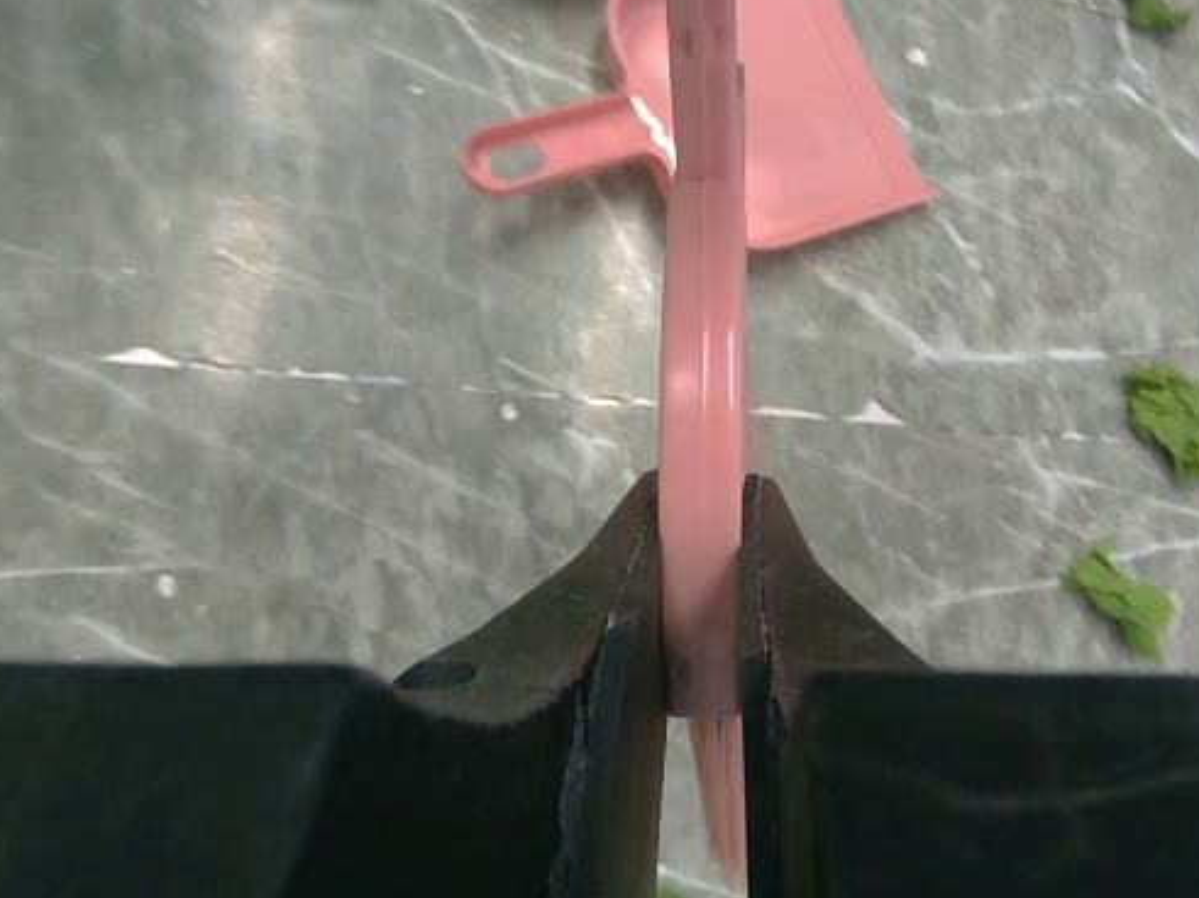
- If the arm must approach the dustpan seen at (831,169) from the side without crossing over the thin pink handle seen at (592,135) in the image, should it come from the left or right?
= right
- If crop_x is updated from the thin pink handle's center x to the dustpan's center x, does the crop move toward the right or left?
= right
